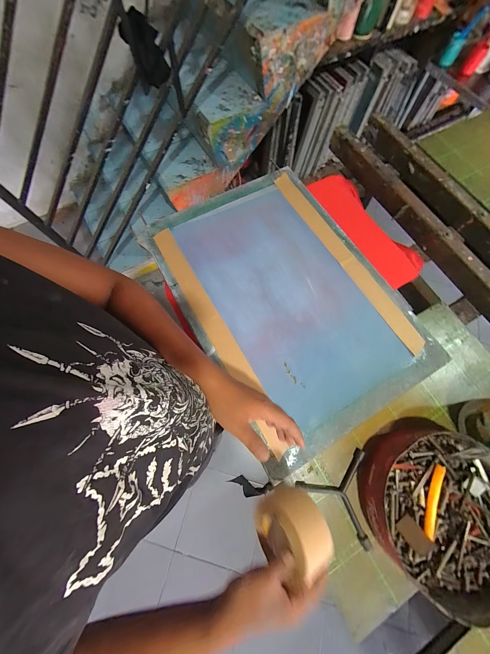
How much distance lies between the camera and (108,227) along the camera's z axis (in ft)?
4.859

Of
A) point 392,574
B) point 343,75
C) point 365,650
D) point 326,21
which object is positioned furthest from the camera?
point 343,75

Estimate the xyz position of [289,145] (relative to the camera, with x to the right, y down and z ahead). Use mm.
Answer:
(254, -1047, 1251)

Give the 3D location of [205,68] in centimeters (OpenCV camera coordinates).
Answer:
(-15.5, -101.2, 85.1)

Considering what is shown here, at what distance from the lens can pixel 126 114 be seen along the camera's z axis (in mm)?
1213

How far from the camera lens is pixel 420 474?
425 millimetres

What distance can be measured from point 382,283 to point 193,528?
4.788ft

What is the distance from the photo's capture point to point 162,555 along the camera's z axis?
1092 millimetres

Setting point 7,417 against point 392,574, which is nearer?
point 7,417

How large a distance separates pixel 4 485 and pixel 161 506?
0.201 metres

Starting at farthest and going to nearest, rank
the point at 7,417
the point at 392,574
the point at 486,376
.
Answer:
the point at 486,376, the point at 392,574, the point at 7,417

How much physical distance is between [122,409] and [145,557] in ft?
4.682

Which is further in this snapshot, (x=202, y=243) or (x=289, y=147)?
(x=289, y=147)

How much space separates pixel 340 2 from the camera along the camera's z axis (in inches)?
33.05

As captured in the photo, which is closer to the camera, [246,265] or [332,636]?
[246,265]

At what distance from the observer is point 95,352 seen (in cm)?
21.8

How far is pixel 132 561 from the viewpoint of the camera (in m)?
1.073

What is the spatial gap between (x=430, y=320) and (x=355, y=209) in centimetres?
38.5

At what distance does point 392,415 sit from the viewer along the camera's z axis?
18.84 inches

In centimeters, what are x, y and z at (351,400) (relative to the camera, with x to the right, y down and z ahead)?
(22.4, 15.3, 45.4)

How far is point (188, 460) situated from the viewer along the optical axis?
321 mm

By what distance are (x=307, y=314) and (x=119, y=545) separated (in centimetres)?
47.4
